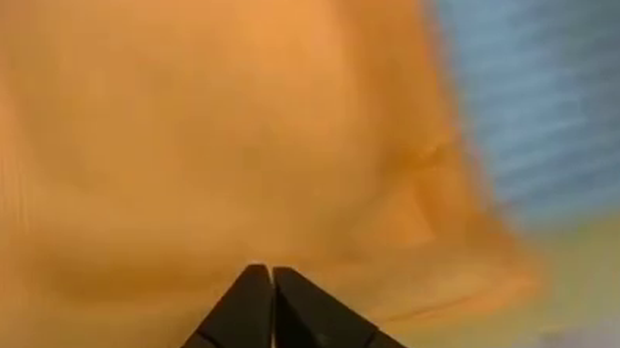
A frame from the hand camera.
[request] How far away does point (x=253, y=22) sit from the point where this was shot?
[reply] Approx. 151 millimeters.
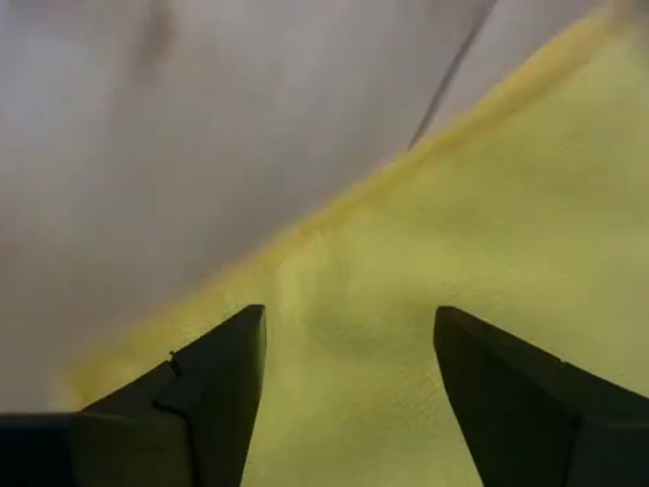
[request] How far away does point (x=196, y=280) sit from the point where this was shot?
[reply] Approx. 127 millimeters.
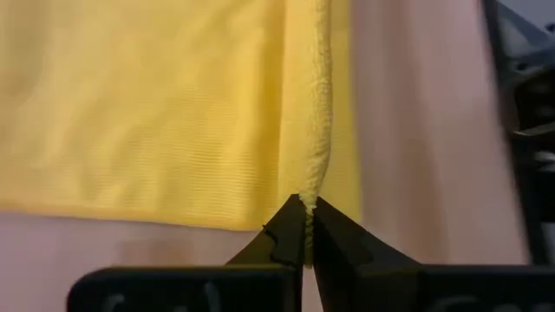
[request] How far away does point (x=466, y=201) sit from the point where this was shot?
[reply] Approx. 201 millimeters.
